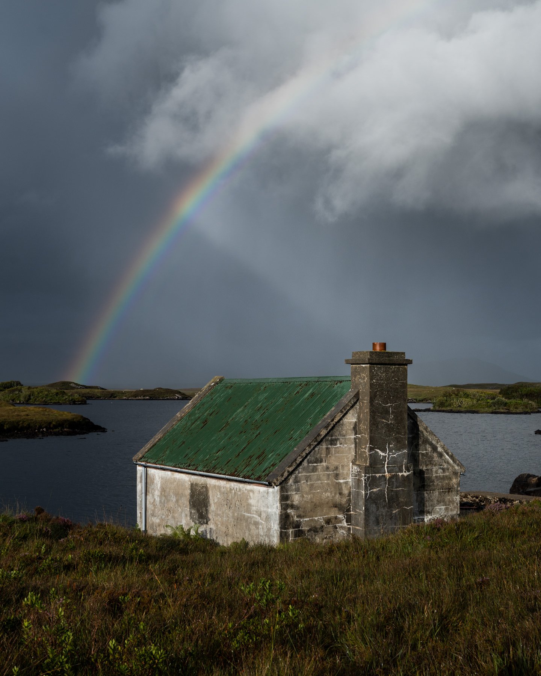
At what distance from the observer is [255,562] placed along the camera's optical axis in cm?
1126

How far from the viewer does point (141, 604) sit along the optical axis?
7297 mm

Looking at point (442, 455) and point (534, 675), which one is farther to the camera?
point (442, 455)

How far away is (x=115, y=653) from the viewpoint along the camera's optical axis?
18.0ft

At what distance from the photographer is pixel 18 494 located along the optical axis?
51250 mm

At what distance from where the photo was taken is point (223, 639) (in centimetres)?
598

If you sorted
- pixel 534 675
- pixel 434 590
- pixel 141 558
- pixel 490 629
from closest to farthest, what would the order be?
pixel 534 675 → pixel 490 629 → pixel 434 590 → pixel 141 558

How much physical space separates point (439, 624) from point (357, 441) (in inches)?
404

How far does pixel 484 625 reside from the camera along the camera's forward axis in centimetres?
594

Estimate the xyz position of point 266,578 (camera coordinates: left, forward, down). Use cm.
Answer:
(7, 881, 371)

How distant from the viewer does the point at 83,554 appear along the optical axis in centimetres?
1064

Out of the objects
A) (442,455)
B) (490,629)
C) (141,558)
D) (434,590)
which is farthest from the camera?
(442,455)

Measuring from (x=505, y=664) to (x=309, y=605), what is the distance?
8.72 ft

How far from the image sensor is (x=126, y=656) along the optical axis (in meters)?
5.47

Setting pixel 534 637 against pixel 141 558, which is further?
pixel 141 558

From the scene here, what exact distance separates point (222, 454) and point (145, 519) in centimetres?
513

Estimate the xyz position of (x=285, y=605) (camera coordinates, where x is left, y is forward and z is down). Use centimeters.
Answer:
(-18, 693, 325)

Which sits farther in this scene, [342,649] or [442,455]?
[442,455]

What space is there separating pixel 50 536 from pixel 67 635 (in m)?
8.76

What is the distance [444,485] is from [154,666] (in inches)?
579

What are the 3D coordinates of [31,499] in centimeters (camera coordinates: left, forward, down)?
(2032, 4866, 1373)

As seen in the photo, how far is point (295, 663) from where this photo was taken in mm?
5203

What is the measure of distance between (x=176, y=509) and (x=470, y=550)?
12.1 meters
